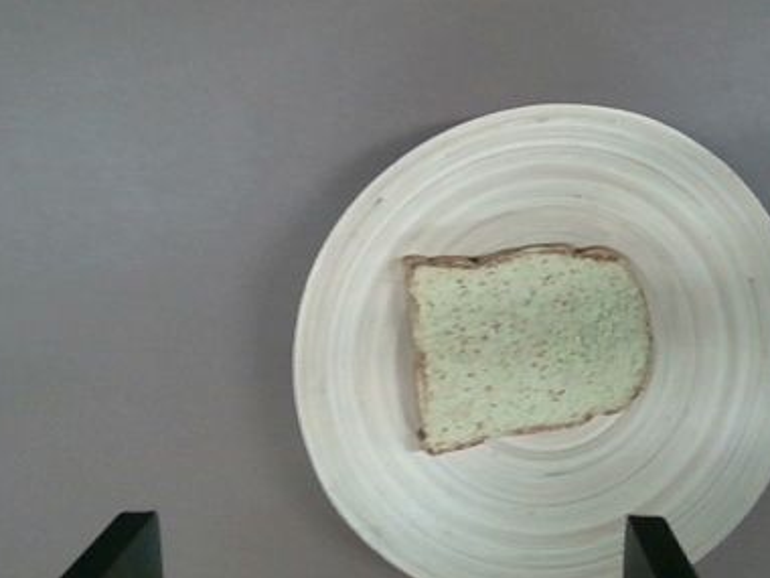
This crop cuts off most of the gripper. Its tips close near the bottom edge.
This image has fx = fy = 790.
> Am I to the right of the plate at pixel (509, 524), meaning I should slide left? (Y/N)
N
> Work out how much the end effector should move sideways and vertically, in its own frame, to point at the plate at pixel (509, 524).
5 centimeters to the right, 13 centimeters down
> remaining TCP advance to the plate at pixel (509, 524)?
31 centimeters
